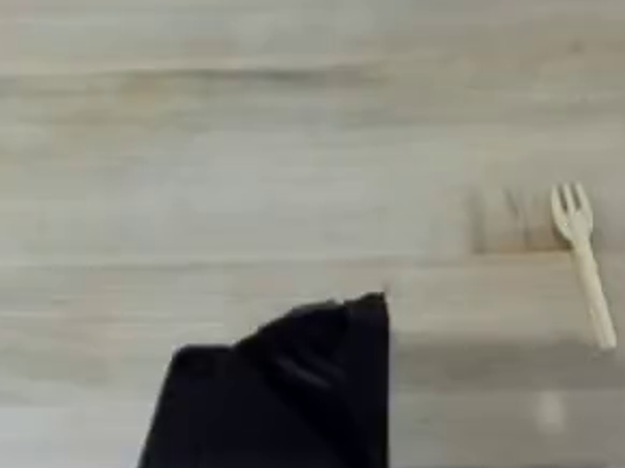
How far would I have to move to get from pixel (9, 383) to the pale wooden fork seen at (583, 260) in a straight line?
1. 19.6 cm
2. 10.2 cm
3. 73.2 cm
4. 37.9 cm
4.
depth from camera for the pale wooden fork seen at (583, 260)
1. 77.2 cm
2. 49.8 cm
2.
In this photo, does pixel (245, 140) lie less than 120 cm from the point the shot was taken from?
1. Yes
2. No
1.
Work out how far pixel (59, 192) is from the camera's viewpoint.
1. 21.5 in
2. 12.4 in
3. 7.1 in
1.
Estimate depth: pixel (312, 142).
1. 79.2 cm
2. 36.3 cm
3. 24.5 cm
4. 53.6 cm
4.
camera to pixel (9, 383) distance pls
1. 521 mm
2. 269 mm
1.
